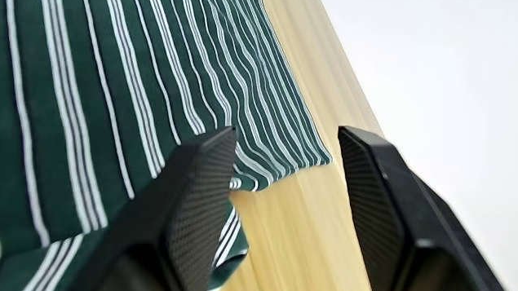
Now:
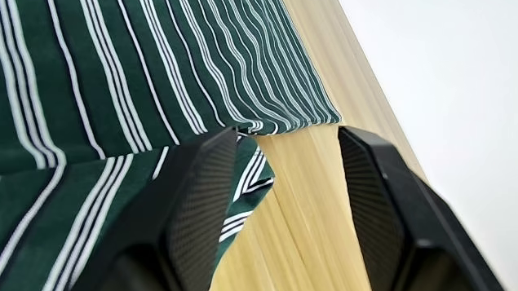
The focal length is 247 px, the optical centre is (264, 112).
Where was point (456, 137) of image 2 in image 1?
[449, 179]
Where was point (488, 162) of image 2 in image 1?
[480, 207]
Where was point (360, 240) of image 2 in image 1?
on the gripper
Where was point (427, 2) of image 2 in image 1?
[421, 43]
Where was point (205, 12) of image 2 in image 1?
[192, 57]
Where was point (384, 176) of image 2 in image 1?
on the gripper
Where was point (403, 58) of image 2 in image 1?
[396, 95]
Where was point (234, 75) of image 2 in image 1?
[217, 123]
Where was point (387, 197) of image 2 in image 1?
on the gripper
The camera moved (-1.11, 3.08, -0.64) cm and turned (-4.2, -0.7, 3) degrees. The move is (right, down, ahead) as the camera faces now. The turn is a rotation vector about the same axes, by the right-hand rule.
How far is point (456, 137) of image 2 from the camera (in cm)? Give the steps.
Match in image 1: (449, 179)
Lens distortion: small
Without the rotation = (449, 179) rotated by (4.2, 0.7, -3) degrees = (454, 151)
Disparity in y = 151 - 137 = 14 px
Pixels from centre = 151 - 112 = 39 px
Depth = (focal length · move down - pixels from centre · move ahead) / disparity = (247 · 3.08 - 39 · (-0.64)) / 14 = (760.76 - (-24.96)) / 14 = 785.72 / 14 = 56.1 cm
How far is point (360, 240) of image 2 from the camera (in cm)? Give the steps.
Match in image 1: it moves with the camera, so can't triangulate
Depth ≈ 7.8 cm
